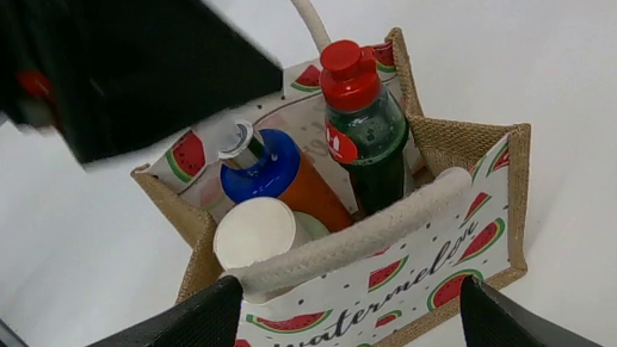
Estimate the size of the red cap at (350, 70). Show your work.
Actual size ≈ 3.4 cm
Endpoints: (350, 41), (350, 111)
Apparent size = 111 - 41 = 70 px
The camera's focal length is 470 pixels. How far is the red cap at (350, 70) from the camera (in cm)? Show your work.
Depth = focal length · actual size / apparent size = 470 · 3.4 / 70 = 22.8 cm
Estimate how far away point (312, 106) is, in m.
0.317
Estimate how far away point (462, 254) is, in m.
0.293
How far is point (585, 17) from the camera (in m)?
0.458
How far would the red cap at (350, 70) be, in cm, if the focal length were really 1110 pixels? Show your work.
Depth = focal length · actual size / apparent size = 1110 · 3.4 / 70 = 53.9 cm
